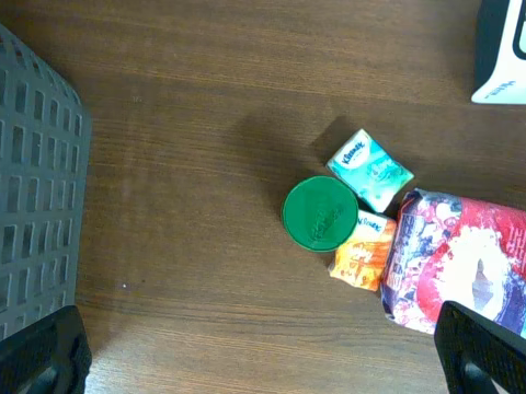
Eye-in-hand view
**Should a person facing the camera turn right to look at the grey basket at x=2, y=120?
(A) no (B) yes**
(B) yes

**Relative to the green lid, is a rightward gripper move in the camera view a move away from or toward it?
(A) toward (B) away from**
(A) toward

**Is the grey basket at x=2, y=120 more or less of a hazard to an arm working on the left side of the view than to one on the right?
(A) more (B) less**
(A) more

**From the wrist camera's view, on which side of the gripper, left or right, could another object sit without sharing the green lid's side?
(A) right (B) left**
(B) left

